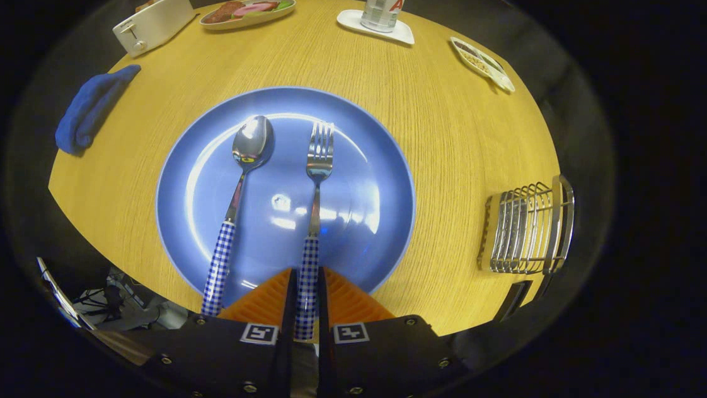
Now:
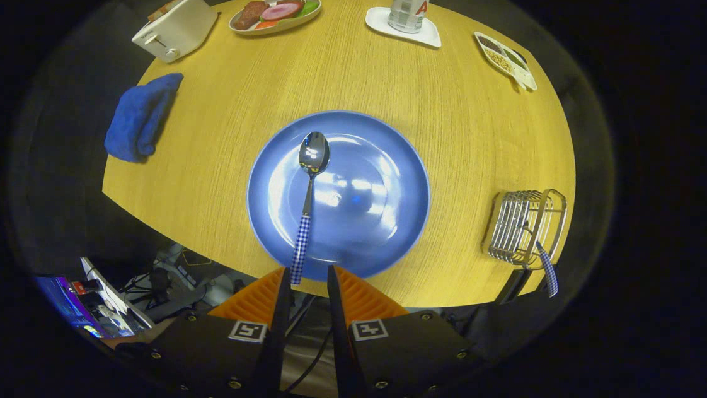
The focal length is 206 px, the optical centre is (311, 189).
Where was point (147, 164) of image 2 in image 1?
[83, 158]
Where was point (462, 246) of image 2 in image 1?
[455, 265]
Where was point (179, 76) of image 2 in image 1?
[137, 68]
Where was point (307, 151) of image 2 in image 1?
[242, 135]
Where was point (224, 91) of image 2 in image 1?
[172, 79]
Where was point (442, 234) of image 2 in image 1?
[430, 250]
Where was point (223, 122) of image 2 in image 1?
[161, 110]
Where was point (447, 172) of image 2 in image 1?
[429, 170]
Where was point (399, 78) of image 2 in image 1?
[367, 68]
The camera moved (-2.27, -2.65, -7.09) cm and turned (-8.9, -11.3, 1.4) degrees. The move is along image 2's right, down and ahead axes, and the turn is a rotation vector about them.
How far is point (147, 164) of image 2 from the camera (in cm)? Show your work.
Match in image 1: (83, 158)
Lens distortion: too large to triangulate
Estimated depth ≈ 31.4 cm
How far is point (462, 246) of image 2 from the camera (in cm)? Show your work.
Match in image 1: (455, 265)
Lens distortion: too large to triangulate
Estimated depth ≈ 20.3 cm
